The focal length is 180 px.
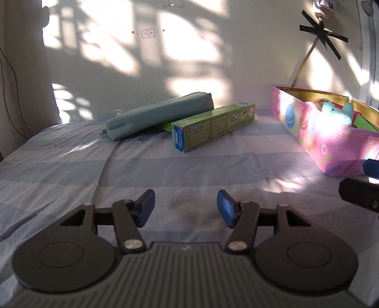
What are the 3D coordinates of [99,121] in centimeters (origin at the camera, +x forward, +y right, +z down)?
(44.1, -23.2, -8.3)

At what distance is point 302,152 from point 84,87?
0.544 metres

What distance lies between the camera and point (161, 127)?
325mm

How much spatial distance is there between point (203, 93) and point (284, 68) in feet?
0.890

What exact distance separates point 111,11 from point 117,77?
0.193 metres

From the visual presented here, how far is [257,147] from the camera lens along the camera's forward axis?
0.257 m

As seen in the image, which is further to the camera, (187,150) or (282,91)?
(282,91)

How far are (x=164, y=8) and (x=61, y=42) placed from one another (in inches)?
12.27

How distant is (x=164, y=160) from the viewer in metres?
0.246

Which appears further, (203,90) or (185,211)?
(203,90)

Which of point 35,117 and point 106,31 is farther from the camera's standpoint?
point 35,117

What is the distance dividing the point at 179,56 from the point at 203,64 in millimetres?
65

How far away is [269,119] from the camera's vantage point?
0.366 metres

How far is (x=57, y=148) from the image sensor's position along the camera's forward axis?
0.318 m

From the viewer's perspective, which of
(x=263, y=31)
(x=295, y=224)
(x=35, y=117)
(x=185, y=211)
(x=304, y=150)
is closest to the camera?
(x=295, y=224)

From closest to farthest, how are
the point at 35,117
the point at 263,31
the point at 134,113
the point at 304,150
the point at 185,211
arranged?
the point at 185,211 → the point at 304,150 → the point at 134,113 → the point at 263,31 → the point at 35,117

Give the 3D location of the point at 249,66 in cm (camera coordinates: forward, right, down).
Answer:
(40.0, 16.8, -22.3)

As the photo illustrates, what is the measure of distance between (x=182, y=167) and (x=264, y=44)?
39.0 centimetres

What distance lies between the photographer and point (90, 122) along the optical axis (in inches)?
17.37

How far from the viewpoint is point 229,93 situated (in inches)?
17.39

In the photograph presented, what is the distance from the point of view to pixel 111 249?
5.5cm

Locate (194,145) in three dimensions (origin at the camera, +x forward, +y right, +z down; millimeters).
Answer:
(264, 13, -11)

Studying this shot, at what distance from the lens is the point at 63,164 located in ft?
0.848
